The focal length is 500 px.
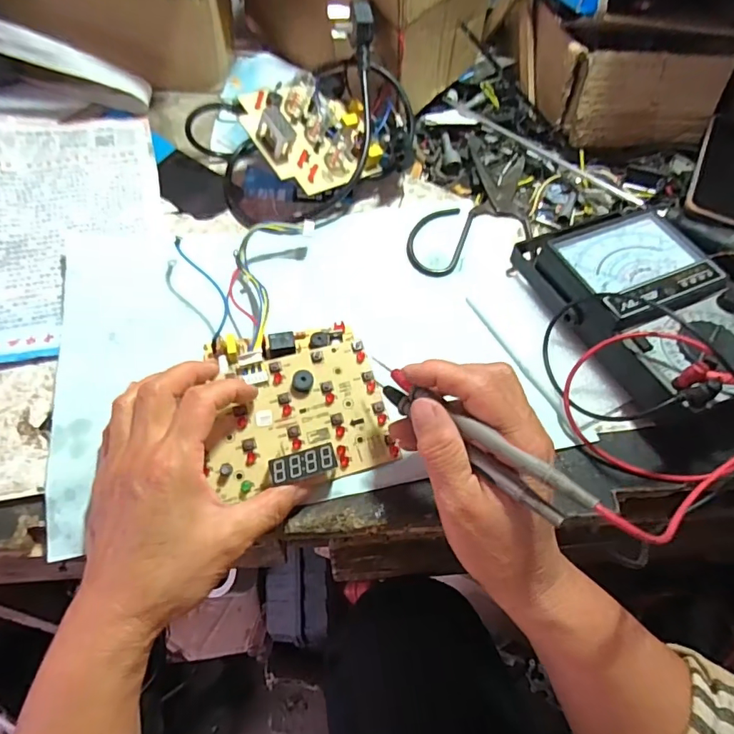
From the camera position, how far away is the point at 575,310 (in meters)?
0.375

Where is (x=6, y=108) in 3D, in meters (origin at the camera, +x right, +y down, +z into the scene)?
(-0.362, -0.260, 0.501)

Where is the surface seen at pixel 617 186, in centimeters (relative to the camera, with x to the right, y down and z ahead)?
(24.0, -17.2, 47.6)

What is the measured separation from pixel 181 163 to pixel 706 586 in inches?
30.77

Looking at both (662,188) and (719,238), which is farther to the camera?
(662,188)

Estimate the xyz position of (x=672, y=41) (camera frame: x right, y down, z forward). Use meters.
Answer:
(0.315, -0.334, 0.513)

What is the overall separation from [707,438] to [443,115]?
1.344ft

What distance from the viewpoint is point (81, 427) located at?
1.079 ft

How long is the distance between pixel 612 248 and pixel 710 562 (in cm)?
45.5

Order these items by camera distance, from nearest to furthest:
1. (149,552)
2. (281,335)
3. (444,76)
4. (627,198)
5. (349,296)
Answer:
1. (149,552)
2. (281,335)
3. (349,296)
4. (627,198)
5. (444,76)

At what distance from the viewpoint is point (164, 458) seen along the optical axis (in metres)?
0.262

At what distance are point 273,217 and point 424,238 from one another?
14.1cm

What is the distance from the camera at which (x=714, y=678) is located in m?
0.280

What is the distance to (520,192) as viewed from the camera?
0.503 meters

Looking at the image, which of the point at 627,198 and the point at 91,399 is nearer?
the point at 91,399

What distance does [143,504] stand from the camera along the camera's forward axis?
255 millimetres

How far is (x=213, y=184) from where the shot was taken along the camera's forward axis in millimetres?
479

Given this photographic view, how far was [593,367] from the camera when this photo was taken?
37.2 cm

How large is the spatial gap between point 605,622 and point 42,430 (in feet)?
1.182

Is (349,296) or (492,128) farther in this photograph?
(492,128)

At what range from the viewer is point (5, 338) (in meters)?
0.363

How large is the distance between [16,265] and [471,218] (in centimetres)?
39.2

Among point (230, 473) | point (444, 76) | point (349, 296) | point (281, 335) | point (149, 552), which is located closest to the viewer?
point (149, 552)
